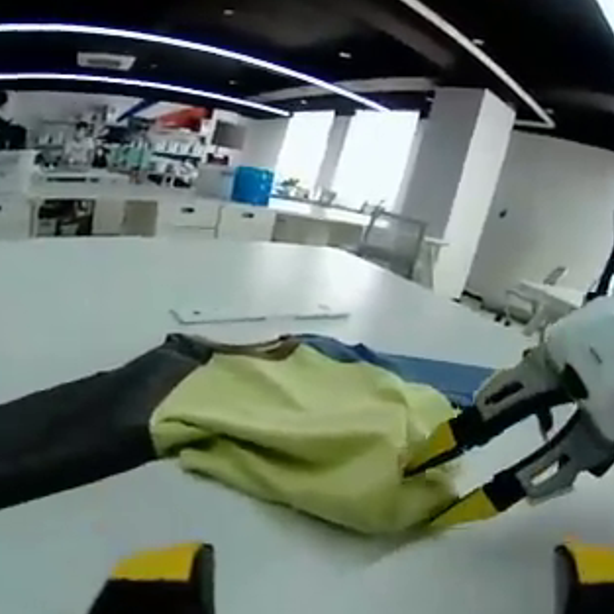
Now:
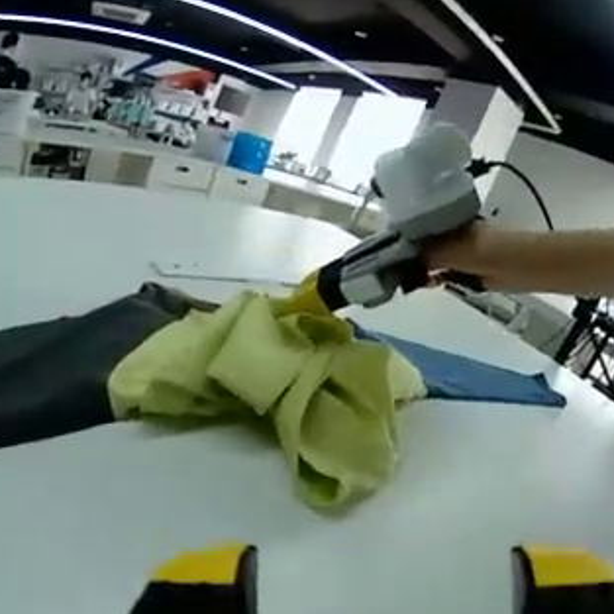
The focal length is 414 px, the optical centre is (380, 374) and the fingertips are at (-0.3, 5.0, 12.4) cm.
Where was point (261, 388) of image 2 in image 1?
[293, 422]
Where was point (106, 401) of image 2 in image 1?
[149, 444]
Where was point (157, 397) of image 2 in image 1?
[195, 436]
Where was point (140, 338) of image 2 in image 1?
[172, 384]
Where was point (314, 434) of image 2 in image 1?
[350, 463]
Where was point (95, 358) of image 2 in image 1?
[132, 406]
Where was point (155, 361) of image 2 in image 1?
[189, 404]
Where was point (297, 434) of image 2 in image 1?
[333, 464]
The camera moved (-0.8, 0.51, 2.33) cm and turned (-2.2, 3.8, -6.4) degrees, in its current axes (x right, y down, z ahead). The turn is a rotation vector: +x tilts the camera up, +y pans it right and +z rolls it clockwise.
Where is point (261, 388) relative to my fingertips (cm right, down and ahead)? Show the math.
In image 1: (293, 422)
Lens distortion: small
With the camera's turn undone = (293, 422) rotated by (2.2, -3.8, 6.4) degrees = (260, 395)
Parallax in y = 395 - 388 = 7 px, too small to triangulate
Depth by eye ~ 25.7 cm
Right of the camera ~ -7.6 cm
Down from the camera ~ 0.9 cm
Offset = (right, down, depth) - fingertips = (-7.6, 0.9, 25.7) - (-0.3, 5.0, 12.4) = (-7.3, -4.1, 13.3) cm
Is that point where the fingertips would close? no
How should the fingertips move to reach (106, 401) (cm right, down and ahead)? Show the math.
In image 1: (149, 444)
Lens distortion: too large to triangulate
Depth by eye ~ 22.0 cm
Right of the camera ~ -17.4 cm
Down from the camera ~ 1.7 cm
Offset = (right, down, depth) - fingertips = (-17.4, 1.7, 22.0) - (-0.3, 5.0, 12.4) = (-17.1, -3.3, 9.6) cm
Is that point where the fingertips would close? no
